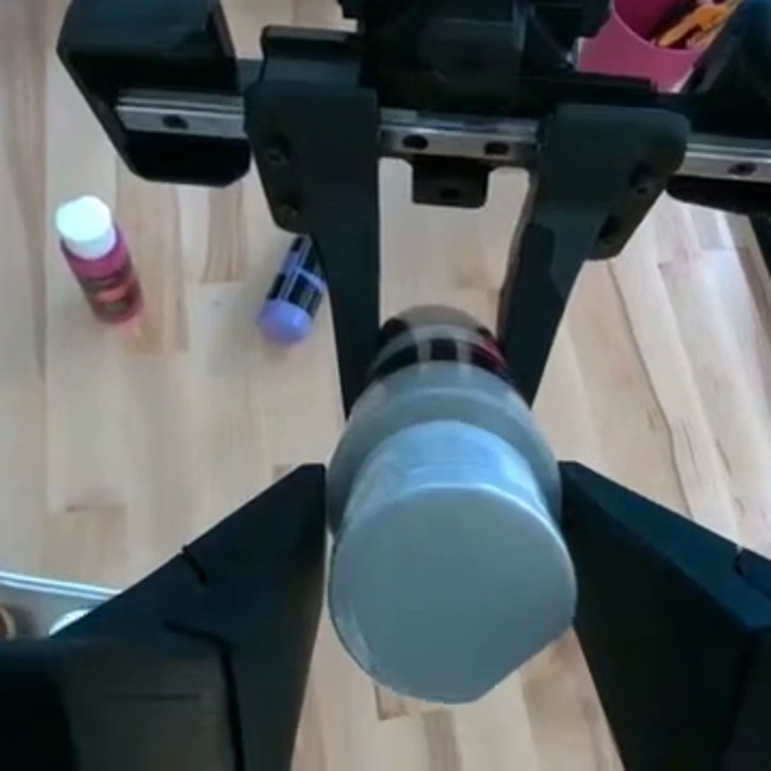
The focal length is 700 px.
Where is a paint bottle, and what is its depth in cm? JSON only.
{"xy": [95, 247], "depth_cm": 36.8}
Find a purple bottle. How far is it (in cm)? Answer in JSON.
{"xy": [298, 285], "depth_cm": 44.3}
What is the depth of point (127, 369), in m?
0.439
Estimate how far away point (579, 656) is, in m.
0.427
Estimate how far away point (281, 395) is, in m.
0.451
